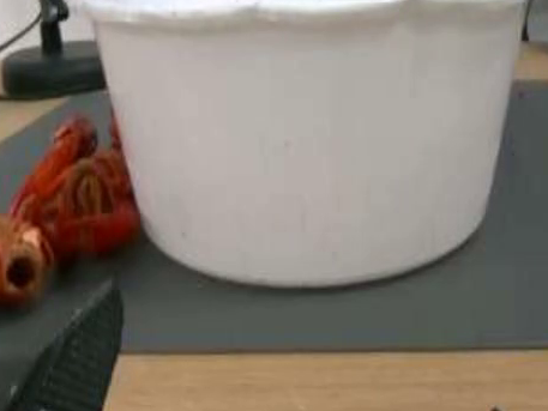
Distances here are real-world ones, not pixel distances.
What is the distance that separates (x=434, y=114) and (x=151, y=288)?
0.131 meters

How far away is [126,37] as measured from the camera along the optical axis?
0.228m

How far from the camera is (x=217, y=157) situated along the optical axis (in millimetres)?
228

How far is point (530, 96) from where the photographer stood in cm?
52.2

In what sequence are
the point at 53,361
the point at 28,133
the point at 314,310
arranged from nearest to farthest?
the point at 53,361 < the point at 314,310 < the point at 28,133

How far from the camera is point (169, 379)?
20.6 cm

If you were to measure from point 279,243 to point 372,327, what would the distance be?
0.146ft

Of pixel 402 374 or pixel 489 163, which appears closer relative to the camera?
pixel 402 374

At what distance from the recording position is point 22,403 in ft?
0.278

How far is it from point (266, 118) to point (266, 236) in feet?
0.128

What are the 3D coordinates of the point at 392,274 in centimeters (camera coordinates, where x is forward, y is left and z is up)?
(25.1, -5.2, -2.3)

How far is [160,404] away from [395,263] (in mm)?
105

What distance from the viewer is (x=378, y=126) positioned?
0.216 m

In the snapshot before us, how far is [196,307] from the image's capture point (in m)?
0.242

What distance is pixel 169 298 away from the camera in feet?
0.817

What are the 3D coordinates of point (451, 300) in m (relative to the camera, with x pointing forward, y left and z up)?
(0.232, -0.072, -0.029)

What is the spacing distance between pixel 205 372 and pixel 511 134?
30.6cm

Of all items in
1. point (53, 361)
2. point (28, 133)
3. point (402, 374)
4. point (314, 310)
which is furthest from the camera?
point (28, 133)

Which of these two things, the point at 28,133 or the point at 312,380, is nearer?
the point at 312,380

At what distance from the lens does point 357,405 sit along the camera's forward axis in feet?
0.614

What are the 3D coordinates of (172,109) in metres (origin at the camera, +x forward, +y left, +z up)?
(0.230, 0.039, 0.027)

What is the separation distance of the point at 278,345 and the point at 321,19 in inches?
3.48

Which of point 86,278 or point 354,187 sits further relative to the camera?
point 86,278
